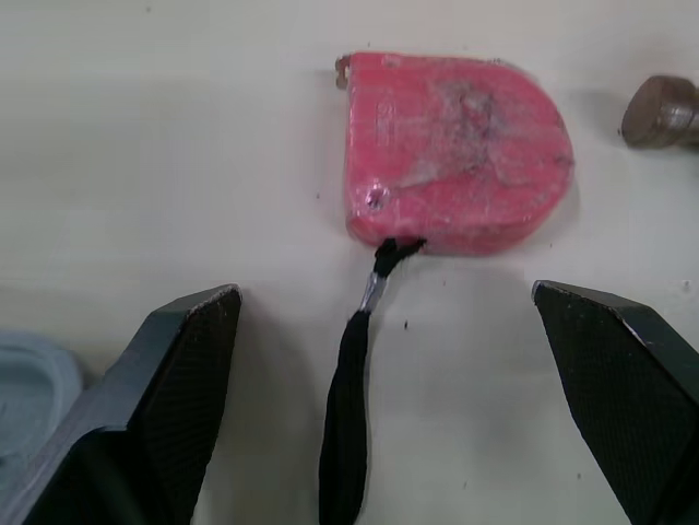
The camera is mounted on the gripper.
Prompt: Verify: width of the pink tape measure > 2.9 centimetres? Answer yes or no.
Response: Yes.

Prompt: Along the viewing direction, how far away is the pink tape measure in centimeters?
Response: 10.4

